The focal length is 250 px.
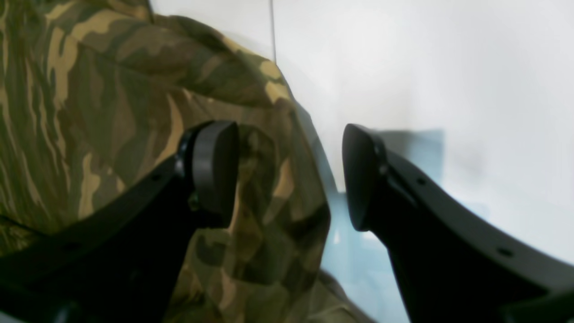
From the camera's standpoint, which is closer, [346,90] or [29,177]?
[346,90]

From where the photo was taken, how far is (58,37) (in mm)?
144

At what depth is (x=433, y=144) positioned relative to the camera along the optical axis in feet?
0.37

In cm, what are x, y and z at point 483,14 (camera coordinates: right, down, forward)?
(7.8, -5.9, 9.7)

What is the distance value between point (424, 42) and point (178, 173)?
0.366ft

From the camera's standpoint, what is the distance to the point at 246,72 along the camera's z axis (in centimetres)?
11.7

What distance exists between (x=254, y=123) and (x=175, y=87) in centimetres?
4.8

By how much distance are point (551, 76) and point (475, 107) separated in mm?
27

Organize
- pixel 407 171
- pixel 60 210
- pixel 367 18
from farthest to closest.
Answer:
1. pixel 60 210
2. pixel 367 18
3. pixel 407 171

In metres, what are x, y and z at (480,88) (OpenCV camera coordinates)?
(0.081, -0.031, 0.102)

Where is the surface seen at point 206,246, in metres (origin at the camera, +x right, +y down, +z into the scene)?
(-0.052, 0.054, 0.158)

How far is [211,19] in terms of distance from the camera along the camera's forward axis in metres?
0.13

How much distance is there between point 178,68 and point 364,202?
110 millimetres

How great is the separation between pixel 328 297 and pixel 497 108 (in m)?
0.13

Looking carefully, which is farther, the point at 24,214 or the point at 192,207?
the point at 24,214

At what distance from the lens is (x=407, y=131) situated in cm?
11.4

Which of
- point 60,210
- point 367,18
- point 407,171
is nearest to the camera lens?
point 407,171

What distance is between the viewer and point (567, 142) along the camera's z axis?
98mm

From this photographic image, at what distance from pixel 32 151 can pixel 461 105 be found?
31.3cm

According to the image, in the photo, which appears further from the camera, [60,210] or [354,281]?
[60,210]

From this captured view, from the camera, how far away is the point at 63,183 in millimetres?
203

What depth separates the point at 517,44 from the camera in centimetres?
9.6

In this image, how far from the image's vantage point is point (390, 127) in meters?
0.12
